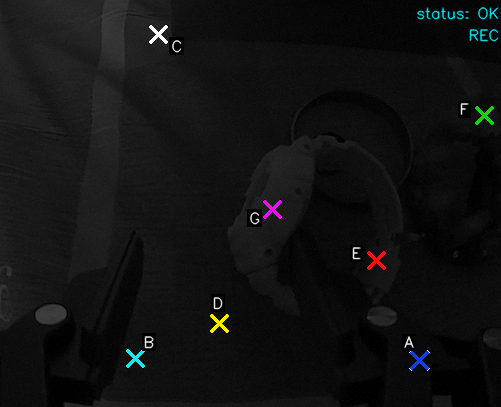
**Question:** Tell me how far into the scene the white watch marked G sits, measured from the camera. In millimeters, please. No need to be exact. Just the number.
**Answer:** 122

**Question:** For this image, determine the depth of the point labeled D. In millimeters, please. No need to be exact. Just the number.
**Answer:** 142

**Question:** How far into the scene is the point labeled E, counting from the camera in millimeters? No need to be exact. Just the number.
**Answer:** 139

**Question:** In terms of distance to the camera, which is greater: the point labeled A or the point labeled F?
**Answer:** point labeled F

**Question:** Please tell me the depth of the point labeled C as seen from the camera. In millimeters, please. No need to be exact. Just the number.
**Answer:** 202

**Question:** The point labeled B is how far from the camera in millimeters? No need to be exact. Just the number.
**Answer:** 131

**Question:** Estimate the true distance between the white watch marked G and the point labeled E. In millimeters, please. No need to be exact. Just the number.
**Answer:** 46

